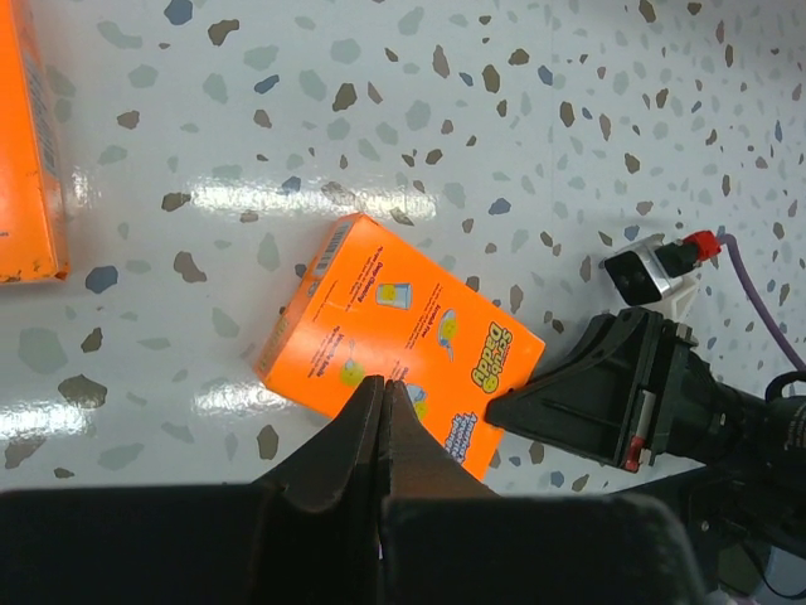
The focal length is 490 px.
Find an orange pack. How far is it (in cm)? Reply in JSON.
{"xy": [373, 309], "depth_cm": 26.3}
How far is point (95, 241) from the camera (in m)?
0.243
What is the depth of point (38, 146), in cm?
19.9
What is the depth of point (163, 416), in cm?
26.1
